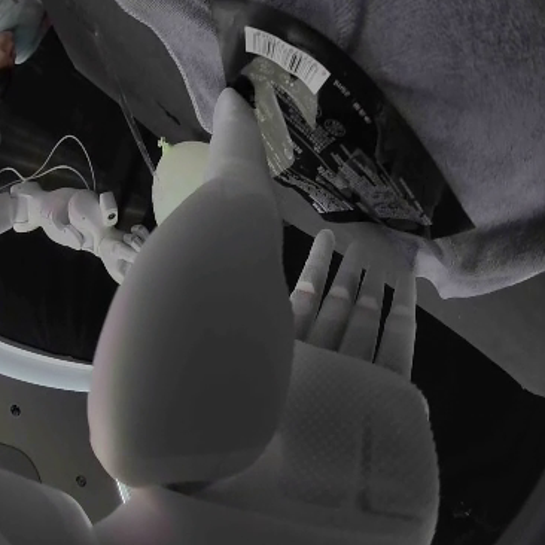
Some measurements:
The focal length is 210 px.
| nearer the camera, the surface at x=176, y=197 or the surface at x=87, y=353 | The surface at x=176, y=197. |
| nearer the camera, the surface at x=131, y=206 or the surface at x=204, y=88 | The surface at x=204, y=88. |
| nearer the camera, the surface at x=88, y=304 or the surface at x=407, y=79 | The surface at x=407, y=79. |
| the surface at x=183, y=171 depth estimate | 24.3 centimeters. |
| Euclidean distance the surface at x=176, y=197 to the surface at x=88, y=304 | 151.5 centimeters. |
